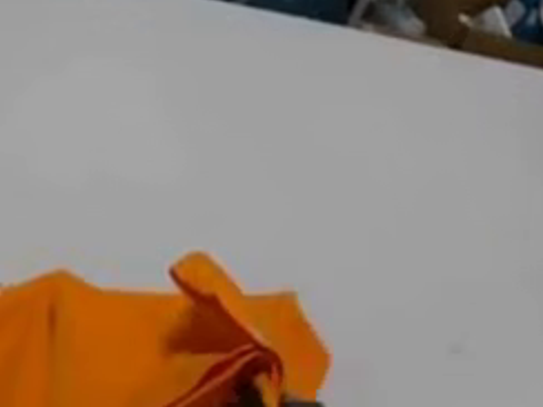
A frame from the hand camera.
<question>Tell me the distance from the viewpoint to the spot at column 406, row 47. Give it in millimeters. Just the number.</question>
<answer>728</answer>
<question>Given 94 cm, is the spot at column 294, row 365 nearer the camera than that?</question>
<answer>yes</answer>
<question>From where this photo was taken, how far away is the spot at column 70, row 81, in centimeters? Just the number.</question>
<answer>49.3</answer>
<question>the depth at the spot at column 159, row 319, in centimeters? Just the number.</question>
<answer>36.7</answer>
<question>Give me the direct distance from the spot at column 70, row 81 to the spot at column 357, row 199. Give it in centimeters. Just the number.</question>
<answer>21.4</answer>
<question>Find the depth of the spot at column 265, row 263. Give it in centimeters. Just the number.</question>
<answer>43.7</answer>
